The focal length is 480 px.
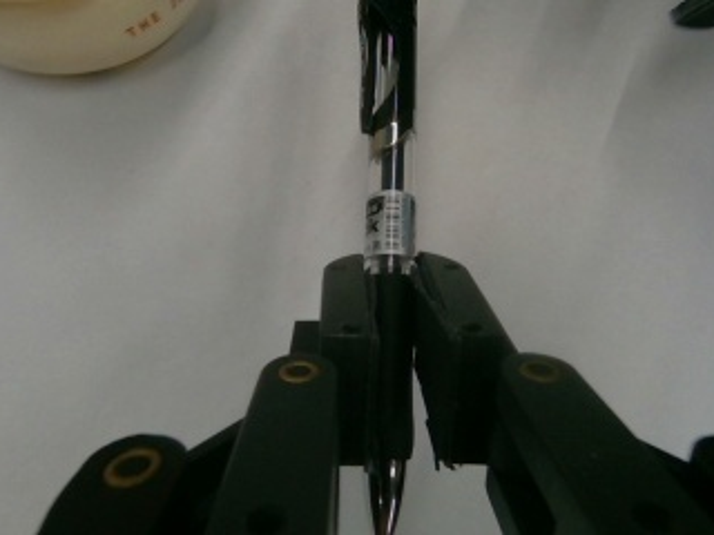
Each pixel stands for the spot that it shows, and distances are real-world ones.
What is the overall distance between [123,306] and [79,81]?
8.4 centimetres

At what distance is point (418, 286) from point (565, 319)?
94 millimetres

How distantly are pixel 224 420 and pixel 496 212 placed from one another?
0.114 metres

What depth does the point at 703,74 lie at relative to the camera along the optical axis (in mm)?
196

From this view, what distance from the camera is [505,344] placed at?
76mm

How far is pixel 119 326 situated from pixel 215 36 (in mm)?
111

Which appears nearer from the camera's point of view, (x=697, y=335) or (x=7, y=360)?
(x=7, y=360)

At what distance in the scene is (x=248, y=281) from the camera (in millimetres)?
157

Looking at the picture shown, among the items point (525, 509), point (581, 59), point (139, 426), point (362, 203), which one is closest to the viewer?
point (525, 509)

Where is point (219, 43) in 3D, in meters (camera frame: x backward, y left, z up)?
(-0.177, 0.051, 0.083)

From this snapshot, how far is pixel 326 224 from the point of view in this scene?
0.539ft

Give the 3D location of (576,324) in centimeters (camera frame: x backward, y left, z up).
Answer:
(-16.5, -7.4, -1.9)

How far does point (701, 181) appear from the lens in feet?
0.603

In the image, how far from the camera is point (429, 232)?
0.168 metres

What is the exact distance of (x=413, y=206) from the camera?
0.316ft

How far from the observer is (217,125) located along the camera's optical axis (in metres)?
0.169

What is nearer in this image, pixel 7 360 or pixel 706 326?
pixel 7 360

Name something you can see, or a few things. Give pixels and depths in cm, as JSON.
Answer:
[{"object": "cream ceramic cup", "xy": [59, 34], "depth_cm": 14.1}]
